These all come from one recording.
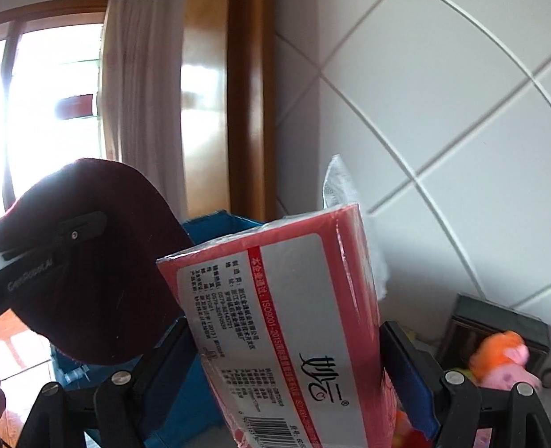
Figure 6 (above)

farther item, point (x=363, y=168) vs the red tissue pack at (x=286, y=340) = point (x=363, y=168)
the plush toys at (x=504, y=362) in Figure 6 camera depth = 0.315 metres
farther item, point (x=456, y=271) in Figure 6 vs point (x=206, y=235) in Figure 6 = point (x=206, y=235) in Figure 6
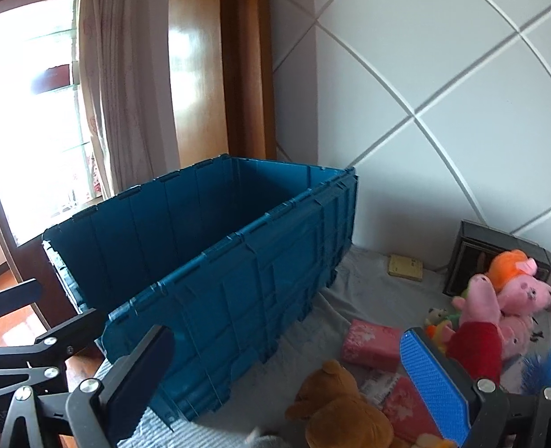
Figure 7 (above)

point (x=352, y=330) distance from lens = 0.492 metres
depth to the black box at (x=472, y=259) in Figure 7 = 0.539 metres
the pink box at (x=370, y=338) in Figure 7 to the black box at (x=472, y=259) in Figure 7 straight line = 0.340 metres
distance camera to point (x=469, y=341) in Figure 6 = 0.449 metres
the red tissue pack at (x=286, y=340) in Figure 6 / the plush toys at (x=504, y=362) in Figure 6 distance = 0.514 metres
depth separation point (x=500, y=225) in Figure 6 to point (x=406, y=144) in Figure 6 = 0.135 metres
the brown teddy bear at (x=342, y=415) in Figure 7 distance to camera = 0.269 metres
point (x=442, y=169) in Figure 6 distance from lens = 0.565 metres
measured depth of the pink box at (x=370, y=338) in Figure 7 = 0.464 metres
